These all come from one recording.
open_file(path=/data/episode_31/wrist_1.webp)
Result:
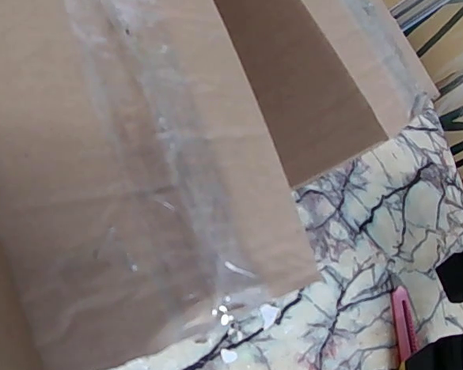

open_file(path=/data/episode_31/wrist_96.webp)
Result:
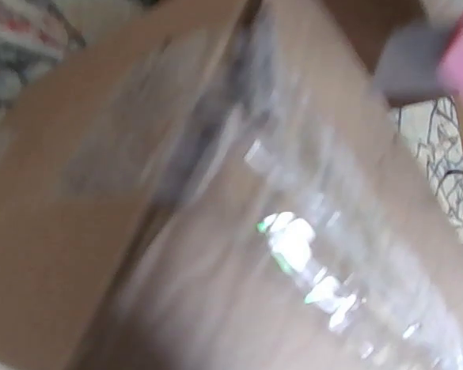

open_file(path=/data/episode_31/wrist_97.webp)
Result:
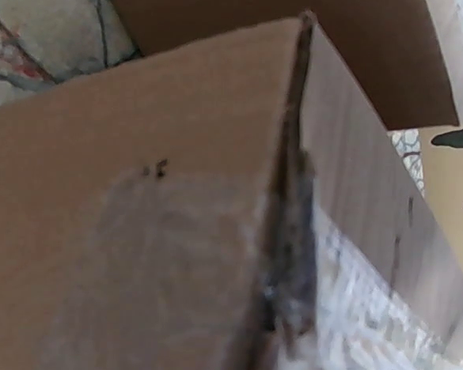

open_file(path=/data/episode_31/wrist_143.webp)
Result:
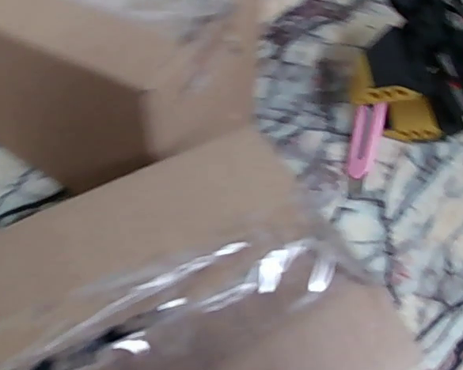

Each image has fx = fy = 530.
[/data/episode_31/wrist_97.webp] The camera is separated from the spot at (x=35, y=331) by 0.11 m.
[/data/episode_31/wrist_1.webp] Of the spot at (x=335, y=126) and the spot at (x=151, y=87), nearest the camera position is the spot at (x=151, y=87).
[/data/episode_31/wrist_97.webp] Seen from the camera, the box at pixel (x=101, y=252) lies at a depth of 0.11 m.
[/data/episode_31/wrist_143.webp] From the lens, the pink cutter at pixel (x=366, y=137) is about 0.45 m away.
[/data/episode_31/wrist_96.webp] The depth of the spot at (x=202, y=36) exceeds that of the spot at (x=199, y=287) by 0.03 m.
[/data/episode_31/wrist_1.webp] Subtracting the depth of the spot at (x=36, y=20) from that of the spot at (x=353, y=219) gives 0.38 m.
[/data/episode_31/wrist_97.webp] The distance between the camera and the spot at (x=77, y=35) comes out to 0.25 m.
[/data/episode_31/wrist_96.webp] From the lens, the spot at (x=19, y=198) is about 0.15 m away.
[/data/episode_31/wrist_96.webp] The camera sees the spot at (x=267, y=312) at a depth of 0.12 m.
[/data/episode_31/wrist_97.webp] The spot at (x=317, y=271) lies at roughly 0.10 m from the camera.
